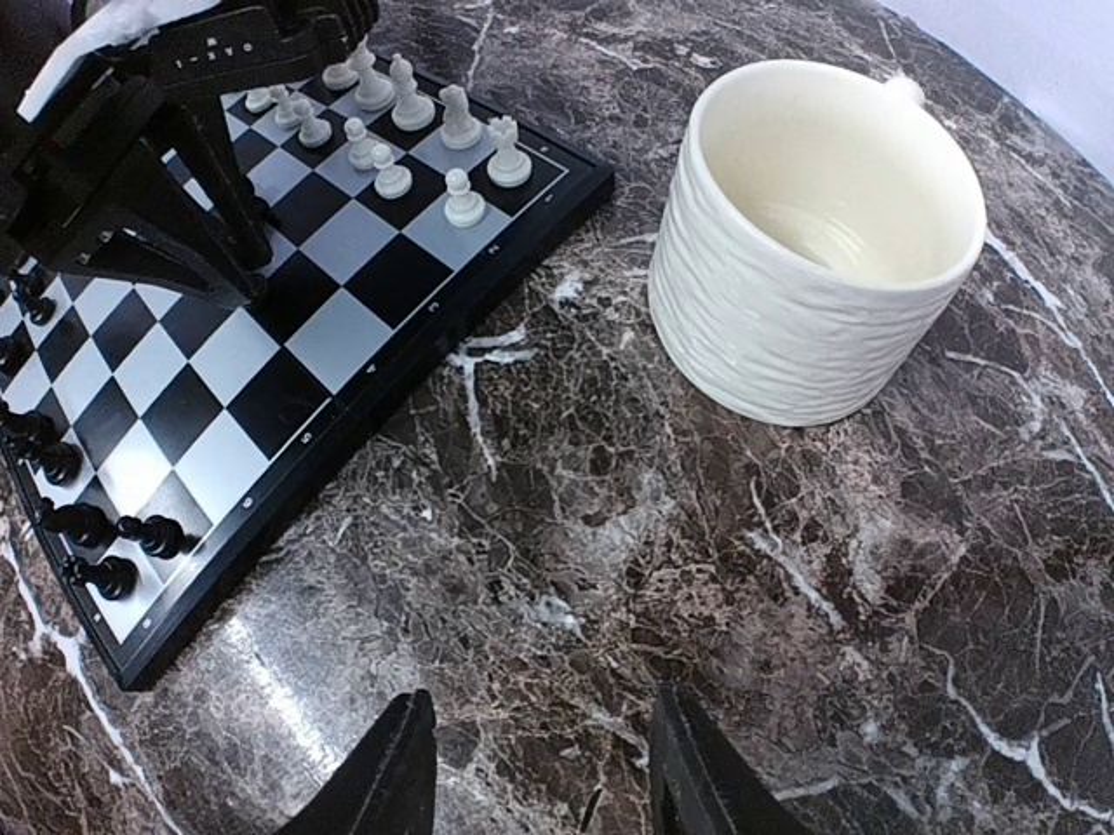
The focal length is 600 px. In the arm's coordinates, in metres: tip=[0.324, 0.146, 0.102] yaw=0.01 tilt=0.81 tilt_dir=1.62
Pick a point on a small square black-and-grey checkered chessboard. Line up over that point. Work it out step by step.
Small square black-and-grey checkered chessboard: at (211, 416)
Where the gripper would land: (559, 680)
Offset right in the picture ≈ -0.130 m
Offset up in the picture ≈ 0.089 m
Picture right, in the arm's axes = (cos(yaw), sin(yaw)) = (cos(0.01), sin(0.01)) = (1.000, 0.010)
Picture up, in the arm's axes = (-sin(yaw), cos(yaw)) = (-0.010, 1.000)
Move = offset right × picture right + offset up × picture up = -0.130 × (1.000, 0.010) + 0.089 × (-0.010, 1.000) = (-0.131, 0.088) m
New position = tip + move = (0.324, 0.146) + (-0.131, 0.088) = (0.193, 0.234) m
Length of the move = √((-0.131)² + 0.088²) = 0.158 m
Lined up to begin with (within 0.02 m)? 0.158 ≥ 0.02, so no
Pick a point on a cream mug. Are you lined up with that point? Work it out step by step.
Cream mug: at (822, 233)
Where the gripper would land: (559, 680)
Offset right in the picture ≈ 0.099 m
Offset up in the picture ≈ 0.147 m
Picture right, in the arm's axes = (cos(yaw), sin(yaw)) = (cos(0.01), sin(0.01)) = (1.000, 0.010)
Picture up, in the arm's axes = (-sin(yaw), cos(yaw)) = (-0.010, 1.000)
Move = offset right × picture right + offset up × picture up = 0.099 × (1.000, 0.010) + 0.147 × (-0.010, 1.000) = (0.098, 0.148) m
New position = tip + move = (0.324, 0.146) + (0.098, 0.148) = (0.422, 0.294) m
Length of the move = √(0.098² + 0.148²) = 0.178 m
Lined up (within 0.02 m)? 0.178 ≥ 0.02, so no
